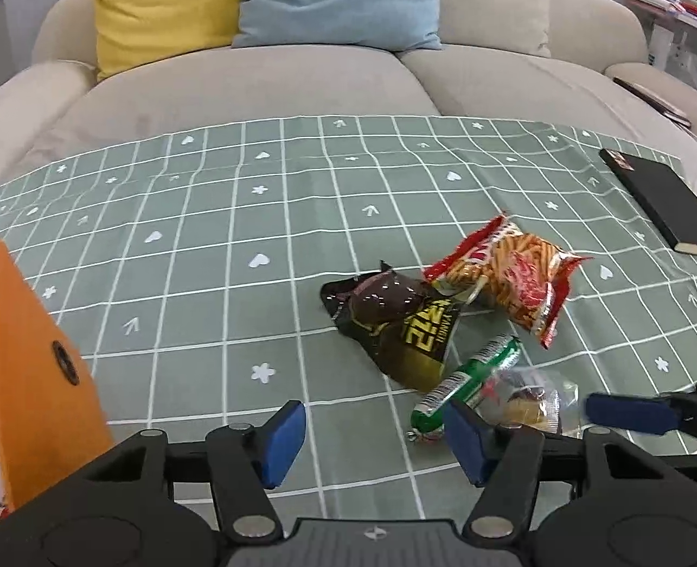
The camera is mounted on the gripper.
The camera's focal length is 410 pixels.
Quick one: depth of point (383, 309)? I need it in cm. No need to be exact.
Approx. 23 cm

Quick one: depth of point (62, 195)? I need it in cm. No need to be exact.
Approx. 38 cm

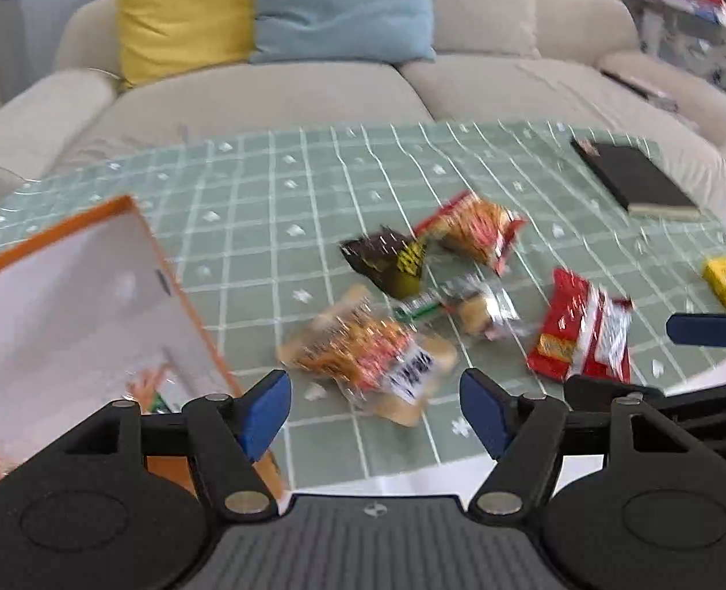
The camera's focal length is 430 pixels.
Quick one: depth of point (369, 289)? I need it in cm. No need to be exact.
Approx. 38 cm

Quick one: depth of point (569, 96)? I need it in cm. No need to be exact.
Approx. 76 cm

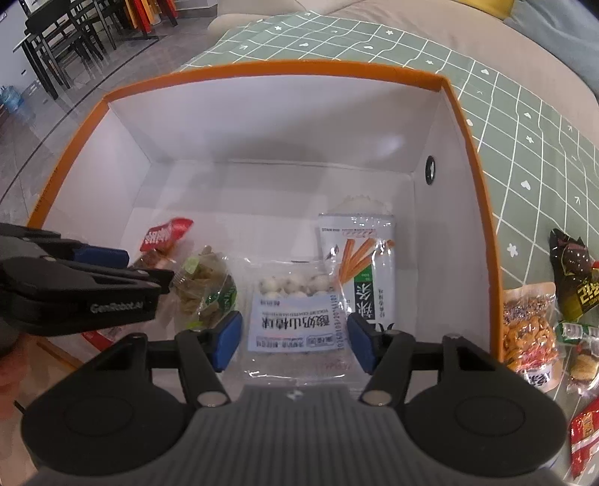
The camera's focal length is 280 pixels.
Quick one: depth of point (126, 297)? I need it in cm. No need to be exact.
Approx. 10 cm

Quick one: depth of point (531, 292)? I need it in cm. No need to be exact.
Approx. 18 cm

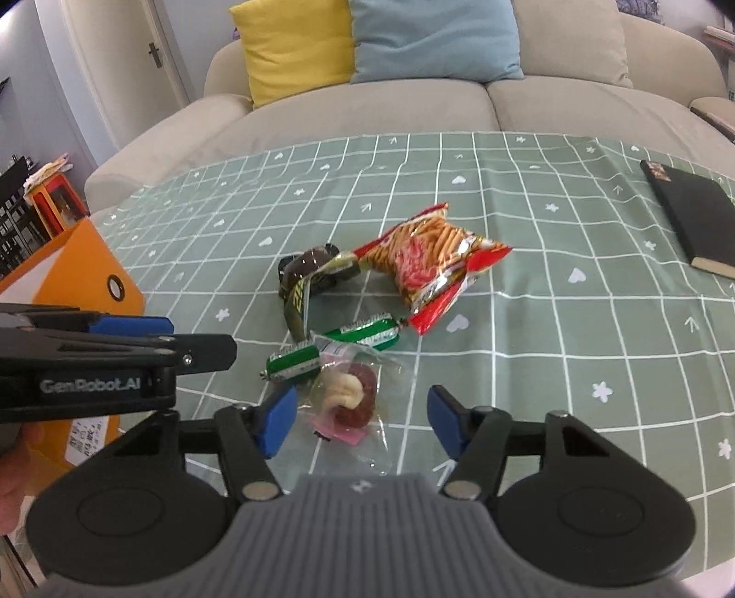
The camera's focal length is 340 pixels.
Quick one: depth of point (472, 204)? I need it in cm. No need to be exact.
Approx. 31 cm

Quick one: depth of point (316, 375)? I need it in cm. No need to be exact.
Approx. 20 cm

